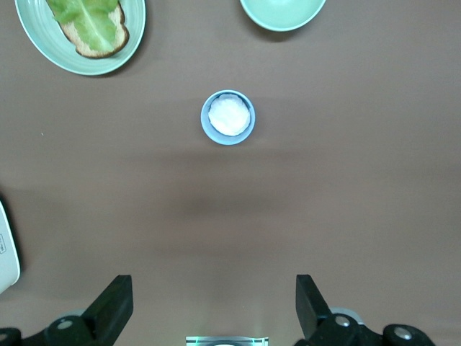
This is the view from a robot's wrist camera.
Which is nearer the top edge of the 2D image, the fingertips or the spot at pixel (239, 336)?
The fingertips.
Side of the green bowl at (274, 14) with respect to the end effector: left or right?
Right.
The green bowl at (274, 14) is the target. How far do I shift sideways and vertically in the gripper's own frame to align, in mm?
77 mm to the right and 294 mm up.
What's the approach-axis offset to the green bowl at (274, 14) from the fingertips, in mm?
Roughly 306 mm.
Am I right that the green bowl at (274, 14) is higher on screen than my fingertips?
Yes.
